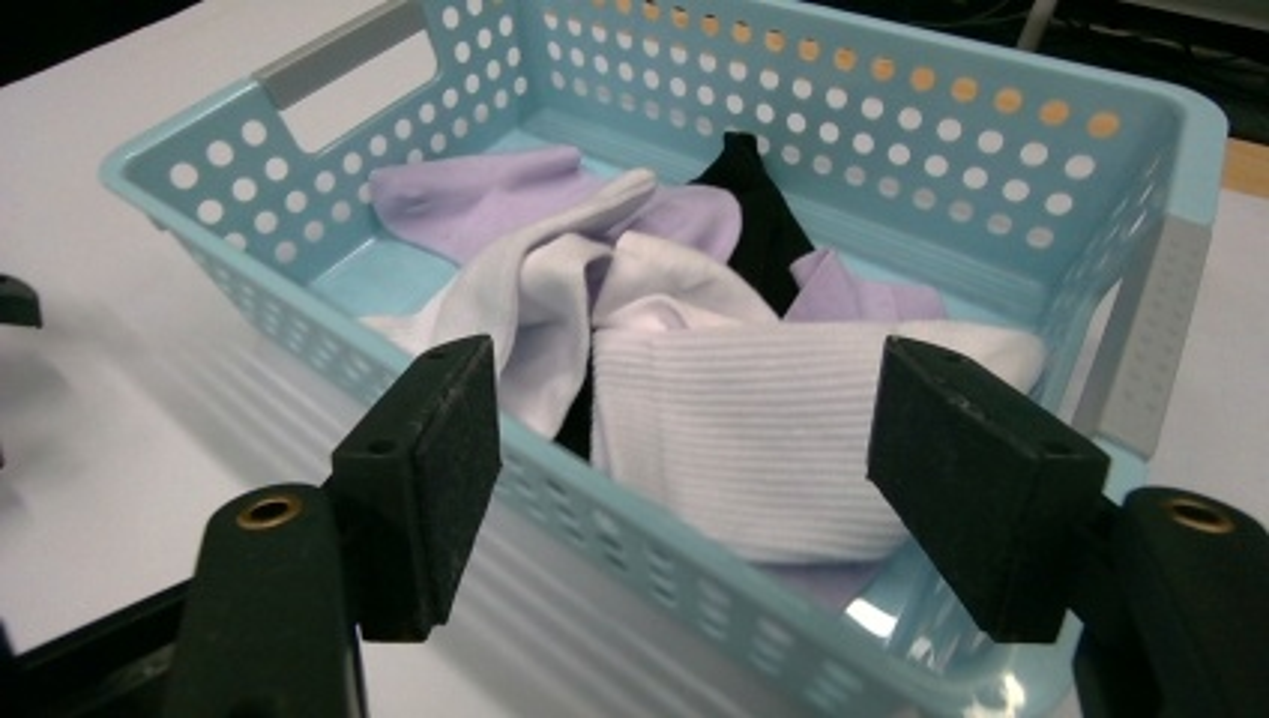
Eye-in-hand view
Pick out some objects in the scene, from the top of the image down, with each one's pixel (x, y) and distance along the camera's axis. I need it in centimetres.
light blue plastic basket: [1028, 189], 23.7 cm
lavender sock: [453, 210], 30.2 cm
black sock: [770, 240], 24.7 cm
lavender sock: [830, 288], 23.6 cm
black sock: [573, 435], 21.2 cm
white ribbed sock: [755, 438], 19.2 cm
lavender sock: [827, 584], 18.7 cm

